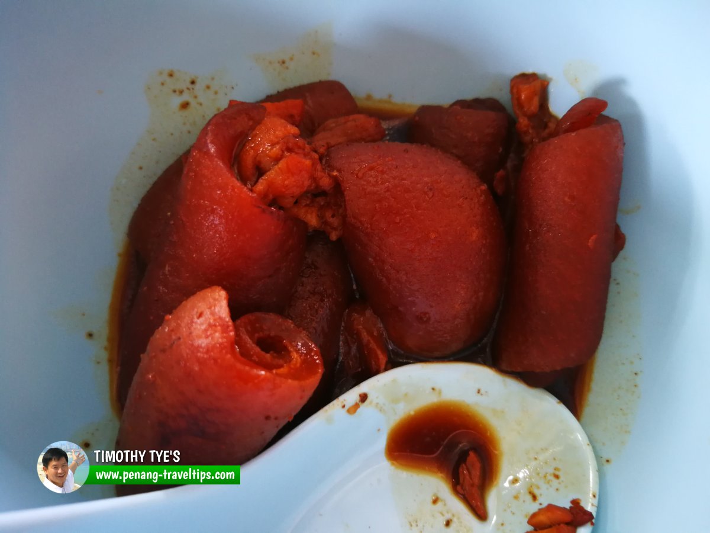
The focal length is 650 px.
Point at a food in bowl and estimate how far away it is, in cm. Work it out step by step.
Pixel: (379, 224)
Endpoints: (120, 337), (620, 170)
Size in the image = sqrt((620 - 120)^2 + (337 - 170)^2) = 527 px
True size: about 12.2 cm
Distance from the camera = focal length * true size / size in the image = 650 * 12.2 / 527 = 15.0 cm
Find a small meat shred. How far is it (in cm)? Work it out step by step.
Pixel: (301, 164)
Endpoints: (258, 124), (344, 204)
Size in the image = sqrt((344 - 258)^2 + (204 - 124)^2) = 117 px
True size: about 2.6 cm
Distance from the camera = focal length * true size / size in the image = 650 * 2.6 / 117 = 14.4 cm
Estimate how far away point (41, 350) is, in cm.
16.1
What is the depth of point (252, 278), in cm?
14.5
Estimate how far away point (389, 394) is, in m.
0.163
